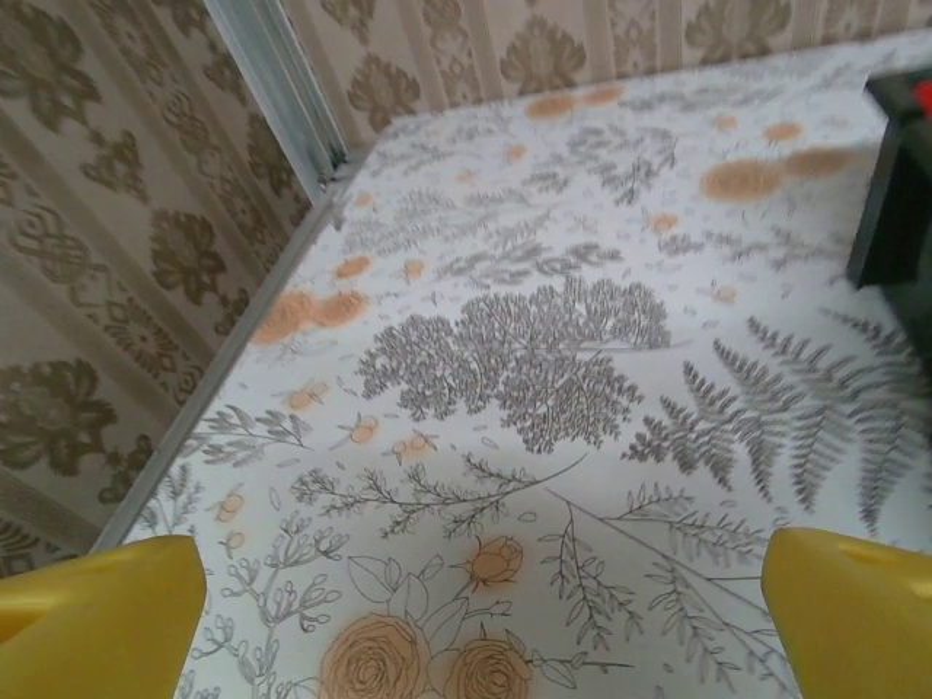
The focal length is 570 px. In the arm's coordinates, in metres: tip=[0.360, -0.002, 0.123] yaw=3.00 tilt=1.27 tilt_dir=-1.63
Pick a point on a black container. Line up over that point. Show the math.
Black container: pixel (884, 190)
Spot straight below the gripper: below the picture
Offset right in the picture ≈ 0.145 m
Offset up in the picture ≈ 0.151 m
Picture right, in the arm's axes = (cos(yaw), sin(yaw)) = (cos(3.00), sin(3.00)) = (-0.990, 0.141)
Picture up, in the arm's axes = (-sin(yaw), cos(yaw)) = (-0.141, -0.990)
Move = offset right × picture right + offset up × picture up = 0.145 × (-0.990, 0.141) + 0.151 × (-0.141, -0.990) = (-0.165, -0.129) m
New position = tip + move = (0.360, -0.002) + (-0.165, -0.129) = (0.195, -0.131) m
Length of the move = √((-0.165)² + (-0.129)²) = 0.209 m
Lined up before moving (within 0.02 m)? 0.209 ≥ 0.02, so no
